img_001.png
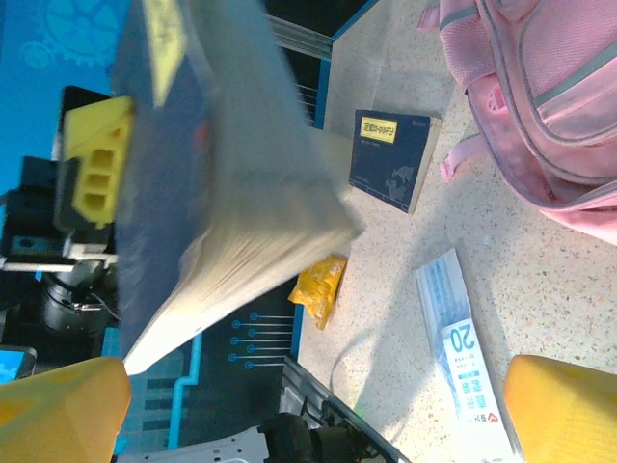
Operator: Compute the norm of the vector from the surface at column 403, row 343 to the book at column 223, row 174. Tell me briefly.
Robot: About 47.4 cm apart.
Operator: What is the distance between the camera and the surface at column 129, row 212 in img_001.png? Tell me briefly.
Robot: Its depth is about 16.6 cm.
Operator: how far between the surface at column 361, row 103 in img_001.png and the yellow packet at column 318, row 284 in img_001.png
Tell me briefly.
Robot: 33.6 cm
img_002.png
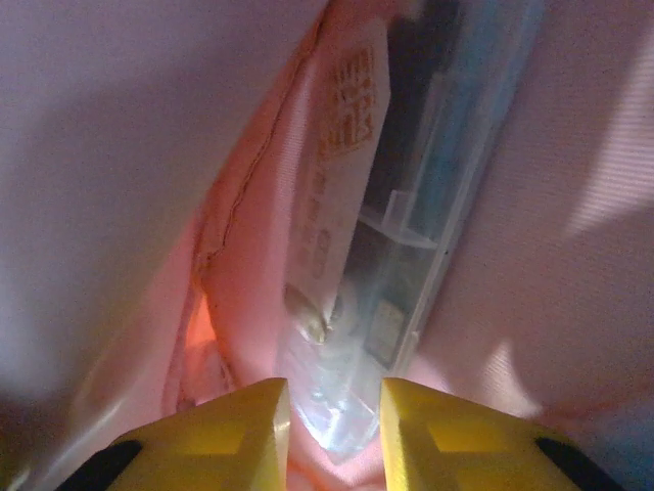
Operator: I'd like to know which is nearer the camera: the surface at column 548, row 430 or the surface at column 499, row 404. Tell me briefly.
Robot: Going with the surface at column 548, row 430.
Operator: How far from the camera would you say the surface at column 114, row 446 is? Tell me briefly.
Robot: 6.2 cm from the camera.
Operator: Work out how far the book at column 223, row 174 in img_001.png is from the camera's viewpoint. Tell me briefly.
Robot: Around 8.5 cm.
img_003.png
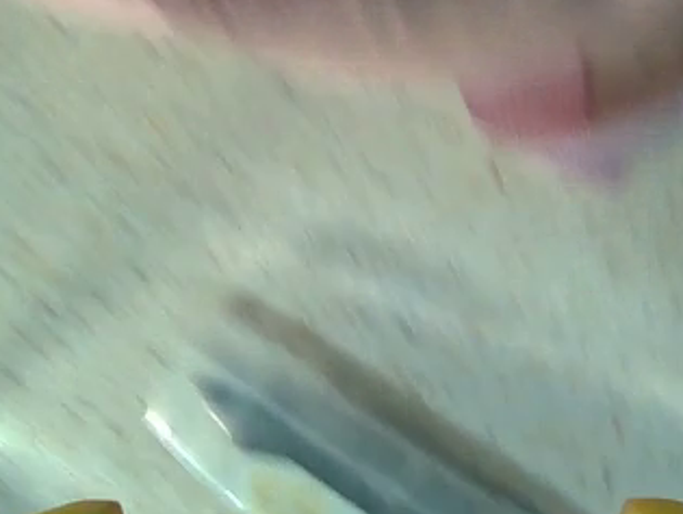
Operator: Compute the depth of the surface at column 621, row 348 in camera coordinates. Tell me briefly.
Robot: It's about 18.3 cm away.
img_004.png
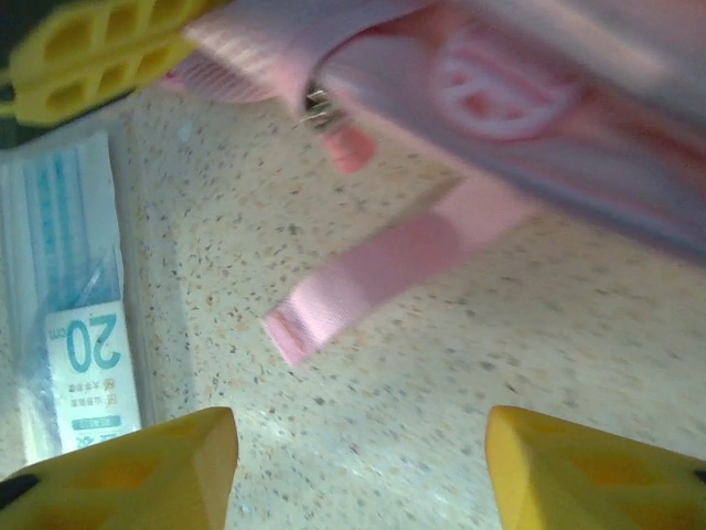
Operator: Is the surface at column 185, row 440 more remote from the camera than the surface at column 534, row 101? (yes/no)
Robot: No
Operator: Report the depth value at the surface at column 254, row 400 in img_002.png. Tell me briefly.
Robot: Its depth is about 7.8 cm.
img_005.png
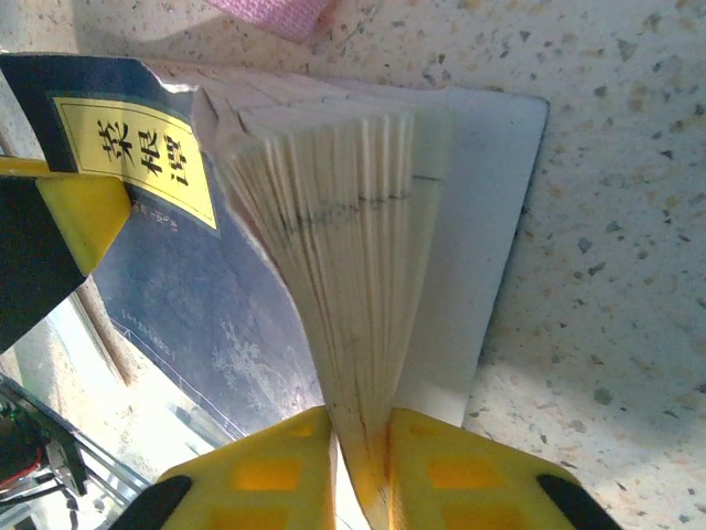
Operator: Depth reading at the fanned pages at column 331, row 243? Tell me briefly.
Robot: About 7.9 cm.
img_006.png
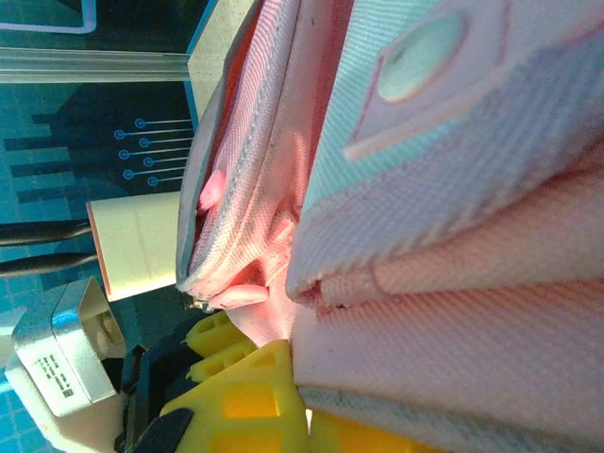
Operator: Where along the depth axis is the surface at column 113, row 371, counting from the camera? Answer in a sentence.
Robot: The camera is 16.4 cm from the surface at column 113, row 371.
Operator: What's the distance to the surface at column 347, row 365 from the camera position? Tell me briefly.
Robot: 6.2 cm from the camera.
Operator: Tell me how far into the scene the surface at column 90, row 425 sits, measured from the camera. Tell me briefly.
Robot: Estimated at 16.5 cm.
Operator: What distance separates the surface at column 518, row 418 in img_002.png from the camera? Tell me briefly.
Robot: It's about 6.9 cm away.
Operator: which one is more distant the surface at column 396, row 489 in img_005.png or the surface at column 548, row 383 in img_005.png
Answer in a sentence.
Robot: The surface at column 548, row 383 in img_005.png is the farther one.
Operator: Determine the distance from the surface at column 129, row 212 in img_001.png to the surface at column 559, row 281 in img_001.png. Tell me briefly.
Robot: It's about 34.3 cm.
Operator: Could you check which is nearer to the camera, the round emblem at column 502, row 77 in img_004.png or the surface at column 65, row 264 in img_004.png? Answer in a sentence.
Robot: That would be the round emblem at column 502, row 77 in img_004.png.
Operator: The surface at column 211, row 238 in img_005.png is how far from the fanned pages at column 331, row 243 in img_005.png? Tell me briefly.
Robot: roughly 7.9 cm
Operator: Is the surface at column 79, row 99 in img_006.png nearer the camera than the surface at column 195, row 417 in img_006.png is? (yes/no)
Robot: No
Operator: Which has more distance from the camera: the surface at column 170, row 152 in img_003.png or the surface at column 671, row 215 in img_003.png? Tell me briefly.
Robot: That's the surface at column 170, row 152 in img_003.png.
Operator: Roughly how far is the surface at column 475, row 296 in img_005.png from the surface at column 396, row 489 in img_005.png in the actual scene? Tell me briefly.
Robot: Best guess: 5.1 cm.
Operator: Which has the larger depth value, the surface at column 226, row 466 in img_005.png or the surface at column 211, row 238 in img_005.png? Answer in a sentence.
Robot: The surface at column 211, row 238 in img_005.png is the farther one.
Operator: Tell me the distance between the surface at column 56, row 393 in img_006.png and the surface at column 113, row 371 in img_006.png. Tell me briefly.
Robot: About 2.2 cm apart.
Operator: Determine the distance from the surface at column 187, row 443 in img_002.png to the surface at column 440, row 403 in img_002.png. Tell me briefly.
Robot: That's roughly 4.6 cm.
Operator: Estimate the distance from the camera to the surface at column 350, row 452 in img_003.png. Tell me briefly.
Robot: Around 21.2 cm.
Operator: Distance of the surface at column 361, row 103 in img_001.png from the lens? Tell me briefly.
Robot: 68.6 cm or so.
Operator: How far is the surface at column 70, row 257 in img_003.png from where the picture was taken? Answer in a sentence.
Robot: The camera is 24.1 cm from the surface at column 70, row 257 in img_003.png.
